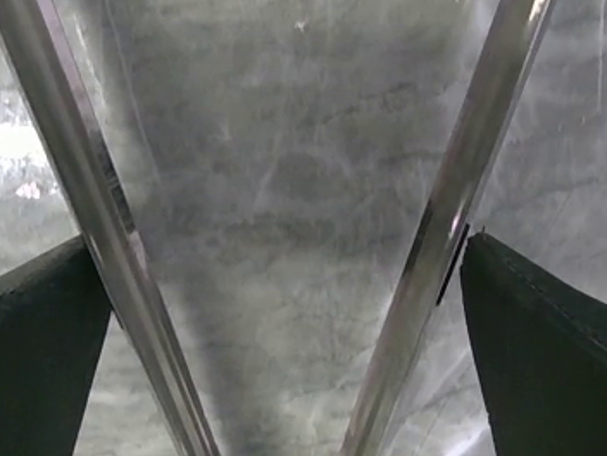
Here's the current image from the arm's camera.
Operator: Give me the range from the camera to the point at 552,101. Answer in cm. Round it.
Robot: ~14 cm
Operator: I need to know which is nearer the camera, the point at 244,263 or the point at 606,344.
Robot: The point at 606,344
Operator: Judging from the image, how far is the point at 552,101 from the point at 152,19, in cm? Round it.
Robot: ~9 cm
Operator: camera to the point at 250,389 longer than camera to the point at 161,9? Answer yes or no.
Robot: Yes
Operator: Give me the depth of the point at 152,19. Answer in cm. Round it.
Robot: ~13 cm
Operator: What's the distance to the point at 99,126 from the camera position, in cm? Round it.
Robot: ~14 cm
